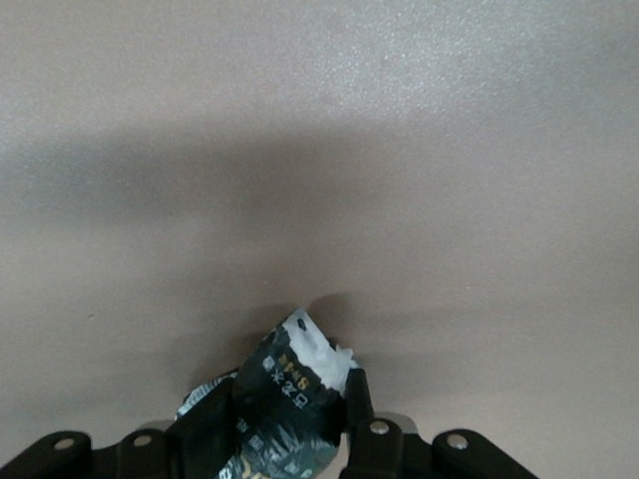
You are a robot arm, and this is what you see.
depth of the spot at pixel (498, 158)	14.1 cm.
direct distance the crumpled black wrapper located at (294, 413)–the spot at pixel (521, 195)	10.0 cm.
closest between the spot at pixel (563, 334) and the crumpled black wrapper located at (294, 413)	The crumpled black wrapper located at (294, 413).
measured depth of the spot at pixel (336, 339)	15.9 cm.
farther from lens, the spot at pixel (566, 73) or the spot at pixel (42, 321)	The spot at pixel (42, 321).
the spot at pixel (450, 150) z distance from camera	14.1 cm.
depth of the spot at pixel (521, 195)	14.4 cm.
